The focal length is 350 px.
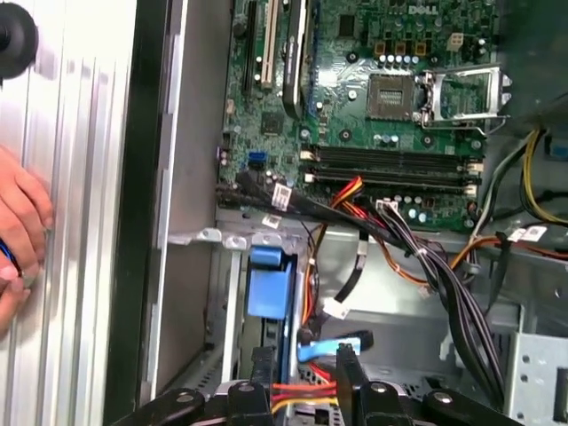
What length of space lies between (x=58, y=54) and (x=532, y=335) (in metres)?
0.494

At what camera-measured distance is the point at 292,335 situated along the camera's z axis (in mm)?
211

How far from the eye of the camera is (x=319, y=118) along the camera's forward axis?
13.16 inches

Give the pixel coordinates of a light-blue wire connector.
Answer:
(333, 344)

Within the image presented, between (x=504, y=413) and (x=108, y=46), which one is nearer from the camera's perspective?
(x=504, y=413)

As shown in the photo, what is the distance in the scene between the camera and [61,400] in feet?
1.281

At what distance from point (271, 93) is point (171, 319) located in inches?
8.77

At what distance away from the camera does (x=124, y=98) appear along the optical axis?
37.6cm

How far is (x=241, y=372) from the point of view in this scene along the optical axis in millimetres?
208

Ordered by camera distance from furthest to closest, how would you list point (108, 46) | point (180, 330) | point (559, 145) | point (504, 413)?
point (108, 46)
point (559, 145)
point (180, 330)
point (504, 413)

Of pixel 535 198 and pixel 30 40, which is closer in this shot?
pixel 535 198

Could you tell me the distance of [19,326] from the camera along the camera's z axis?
39.5 centimetres

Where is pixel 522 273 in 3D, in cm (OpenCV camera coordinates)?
(16.4, 3.9, 23.8)

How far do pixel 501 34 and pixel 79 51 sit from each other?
42.8 centimetres

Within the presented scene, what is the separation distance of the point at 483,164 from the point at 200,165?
258 mm

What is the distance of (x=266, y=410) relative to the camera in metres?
0.097

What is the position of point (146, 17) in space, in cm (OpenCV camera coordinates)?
(-7.4, -10.9, 19.0)

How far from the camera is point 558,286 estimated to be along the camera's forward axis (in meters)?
0.202
